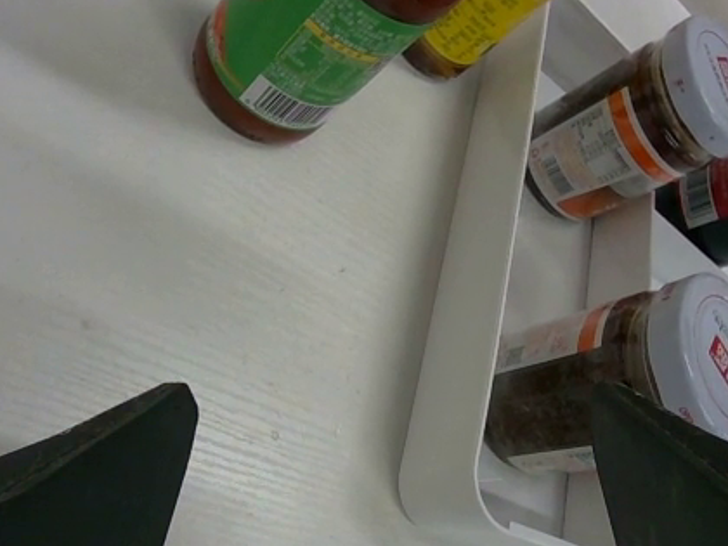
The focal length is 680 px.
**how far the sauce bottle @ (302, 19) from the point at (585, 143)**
161 millimetres

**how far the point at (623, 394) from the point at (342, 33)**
131 millimetres

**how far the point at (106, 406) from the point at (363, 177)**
137 millimetres

